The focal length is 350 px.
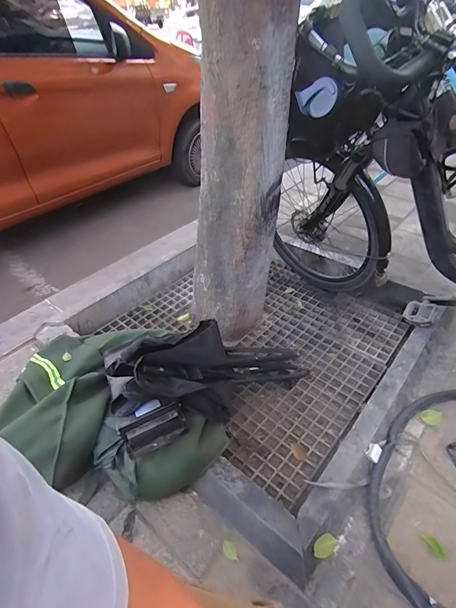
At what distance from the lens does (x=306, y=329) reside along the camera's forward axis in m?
1.393

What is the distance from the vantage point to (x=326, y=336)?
1.363 meters

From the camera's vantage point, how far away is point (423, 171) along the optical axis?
937 mm

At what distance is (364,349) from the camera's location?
1.309 m

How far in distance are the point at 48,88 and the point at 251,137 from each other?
1379 mm

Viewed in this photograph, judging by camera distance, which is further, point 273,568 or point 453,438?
point 453,438

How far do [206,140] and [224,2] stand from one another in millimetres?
308

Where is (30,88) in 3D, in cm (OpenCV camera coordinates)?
(-93.7, -102.6, 165.1)

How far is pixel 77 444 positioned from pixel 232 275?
2.207ft

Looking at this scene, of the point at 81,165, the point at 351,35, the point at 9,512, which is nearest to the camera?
the point at 9,512

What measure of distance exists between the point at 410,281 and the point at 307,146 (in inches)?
28.50

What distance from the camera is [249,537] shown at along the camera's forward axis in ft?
2.668

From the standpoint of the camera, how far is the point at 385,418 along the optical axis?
97.7 centimetres

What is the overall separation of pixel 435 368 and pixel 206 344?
2.638ft

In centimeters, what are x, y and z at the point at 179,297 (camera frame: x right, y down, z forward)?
(-21.5, -2.7, 154.1)

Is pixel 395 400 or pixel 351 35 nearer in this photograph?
pixel 351 35

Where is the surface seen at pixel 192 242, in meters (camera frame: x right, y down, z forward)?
(-0.170, -0.296, 1.680)

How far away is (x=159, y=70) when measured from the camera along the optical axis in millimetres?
2188

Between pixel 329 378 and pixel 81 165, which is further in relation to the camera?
pixel 81 165

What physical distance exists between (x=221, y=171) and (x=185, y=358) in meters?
0.557

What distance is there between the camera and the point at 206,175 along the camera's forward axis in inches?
41.72

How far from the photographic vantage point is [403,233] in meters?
1.765

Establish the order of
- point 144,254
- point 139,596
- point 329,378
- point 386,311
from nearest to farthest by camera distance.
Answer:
1. point 139,596
2. point 329,378
3. point 386,311
4. point 144,254
